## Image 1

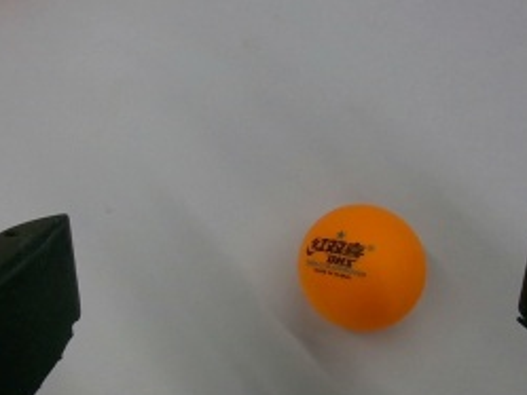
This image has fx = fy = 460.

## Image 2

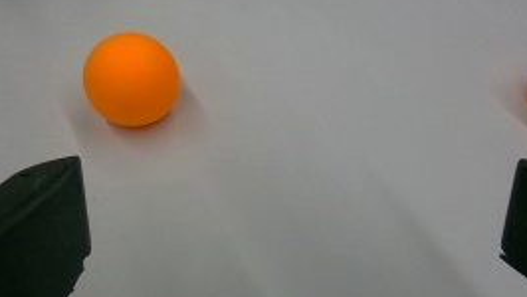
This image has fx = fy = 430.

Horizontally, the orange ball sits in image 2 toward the left.
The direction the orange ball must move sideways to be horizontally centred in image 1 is left.
